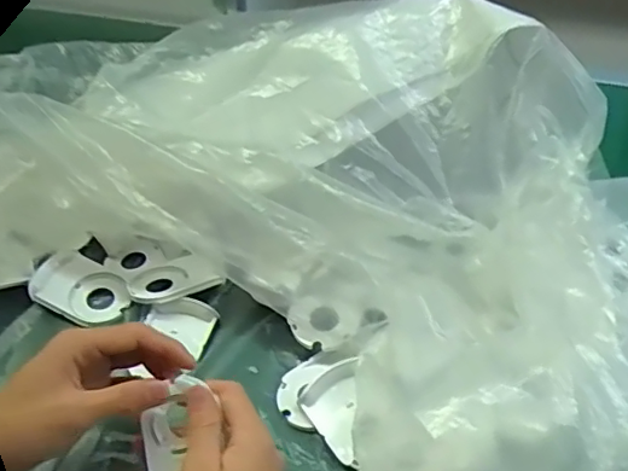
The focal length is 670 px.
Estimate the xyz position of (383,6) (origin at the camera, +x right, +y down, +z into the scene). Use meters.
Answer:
(0.059, -0.195, 0.572)

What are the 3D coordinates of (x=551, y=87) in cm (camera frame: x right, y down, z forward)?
(17.5, -10.9, 49.5)

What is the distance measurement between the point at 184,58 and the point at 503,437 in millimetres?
416

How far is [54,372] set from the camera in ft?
1.34

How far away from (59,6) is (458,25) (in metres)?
0.78

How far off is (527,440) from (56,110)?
0.43 meters

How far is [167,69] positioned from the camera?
0.61 metres

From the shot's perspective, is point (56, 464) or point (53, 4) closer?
point (56, 464)

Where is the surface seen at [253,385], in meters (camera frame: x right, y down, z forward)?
(-0.046, 0.114, 0.510)

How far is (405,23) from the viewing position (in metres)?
0.56

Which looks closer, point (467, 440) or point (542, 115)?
point (467, 440)

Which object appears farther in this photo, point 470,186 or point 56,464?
point 470,186

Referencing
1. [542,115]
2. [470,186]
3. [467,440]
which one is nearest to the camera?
[467,440]

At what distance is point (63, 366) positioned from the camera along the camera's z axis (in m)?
0.41

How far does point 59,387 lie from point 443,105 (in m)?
0.35

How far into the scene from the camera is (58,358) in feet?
1.35

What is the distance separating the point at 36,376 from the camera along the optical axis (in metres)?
0.40

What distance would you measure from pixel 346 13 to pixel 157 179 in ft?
0.72

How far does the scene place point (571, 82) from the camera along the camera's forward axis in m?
0.49

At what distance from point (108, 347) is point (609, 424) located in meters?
0.29

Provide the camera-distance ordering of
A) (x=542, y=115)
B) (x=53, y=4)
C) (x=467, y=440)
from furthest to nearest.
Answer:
(x=53, y=4), (x=542, y=115), (x=467, y=440)

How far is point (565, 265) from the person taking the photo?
44.9 centimetres

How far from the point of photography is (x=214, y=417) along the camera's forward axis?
39.6cm
